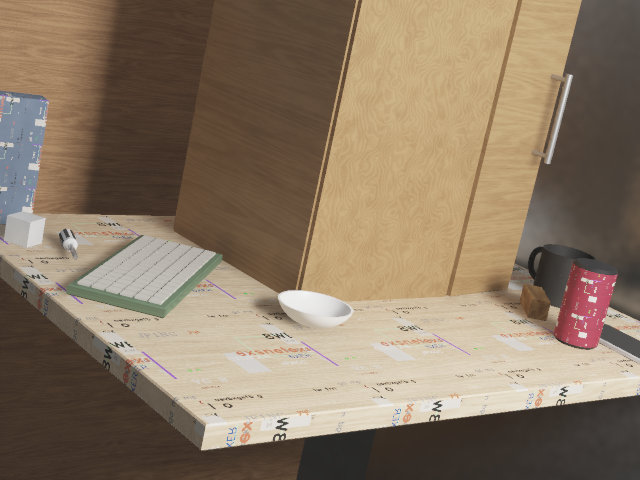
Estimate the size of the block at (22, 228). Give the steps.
Real size ≈ 4.9 cm
Edges: (6, 226), (42, 232)
Size in the image = sqrt((42 - 6)^2 + (232 - 226)^2) = 36 px
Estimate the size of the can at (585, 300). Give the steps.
Real size ≈ 12.9 cm
Edges: (573, 347), (596, 261)
Size in the image = sqrt((596 - 573)^2 + (347 - 261)^2) = 89 px
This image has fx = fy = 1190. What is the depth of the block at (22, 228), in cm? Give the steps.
Distance from the camera = focal length * real size / size in the image = 1190 * 4.9 / 36 = 162.0 cm
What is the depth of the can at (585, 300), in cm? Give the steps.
Distance from the camera = focal length * real size / size in the image = 1190 * 12.9 / 89 = 172.5 cm
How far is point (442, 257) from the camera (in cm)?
181.7
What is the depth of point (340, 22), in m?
1.583
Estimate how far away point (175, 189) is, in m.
2.235
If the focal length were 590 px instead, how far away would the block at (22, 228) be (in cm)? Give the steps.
Distance from the camera = focal length * real size / size in the image = 590 * 4.9 / 36 = 80.3 cm
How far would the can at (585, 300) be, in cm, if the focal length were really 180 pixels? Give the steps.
Distance from the camera = focal length * real size / size in the image = 180 * 12.9 / 89 = 26.1 cm
